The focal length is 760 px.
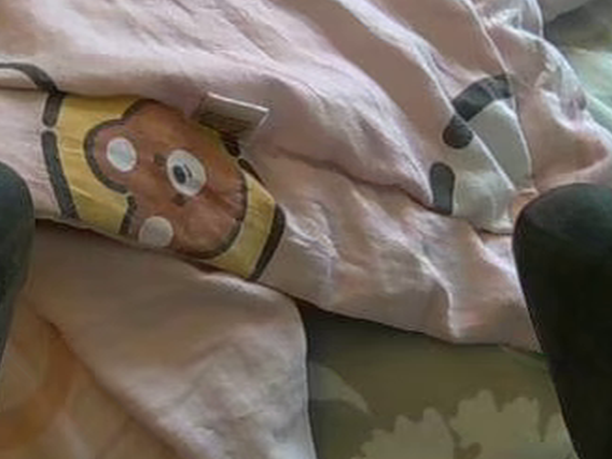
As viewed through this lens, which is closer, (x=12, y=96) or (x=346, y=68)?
(x=12, y=96)

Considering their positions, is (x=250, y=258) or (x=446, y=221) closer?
(x=250, y=258)

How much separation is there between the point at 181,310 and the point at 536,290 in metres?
0.13

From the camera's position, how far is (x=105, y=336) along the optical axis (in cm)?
20.6

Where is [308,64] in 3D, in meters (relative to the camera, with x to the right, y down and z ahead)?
(0.000, -0.057, 0.257)

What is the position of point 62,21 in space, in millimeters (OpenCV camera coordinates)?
(-74, -63, 218)

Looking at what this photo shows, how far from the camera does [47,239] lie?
0.653 feet

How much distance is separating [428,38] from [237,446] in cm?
17.6

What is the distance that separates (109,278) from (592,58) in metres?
0.29

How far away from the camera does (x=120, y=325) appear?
207 millimetres

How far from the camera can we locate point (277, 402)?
22.8 centimetres

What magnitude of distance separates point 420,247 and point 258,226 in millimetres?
64

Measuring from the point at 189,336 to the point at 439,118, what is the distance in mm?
129

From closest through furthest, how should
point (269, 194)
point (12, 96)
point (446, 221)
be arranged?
point (12, 96)
point (269, 194)
point (446, 221)

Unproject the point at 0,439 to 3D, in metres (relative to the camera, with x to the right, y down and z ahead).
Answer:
(-0.085, 0.058, 0.204)

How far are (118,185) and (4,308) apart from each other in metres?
0.12

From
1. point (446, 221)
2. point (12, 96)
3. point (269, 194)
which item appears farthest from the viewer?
point (446, 221)

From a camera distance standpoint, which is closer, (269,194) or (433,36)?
(269,194)

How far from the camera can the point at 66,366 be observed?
20.5 cm

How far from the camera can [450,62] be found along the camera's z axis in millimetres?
301

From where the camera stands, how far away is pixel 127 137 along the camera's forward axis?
0.676ft

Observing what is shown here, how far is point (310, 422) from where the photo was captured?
0.870ft

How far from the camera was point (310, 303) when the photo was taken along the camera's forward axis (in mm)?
243
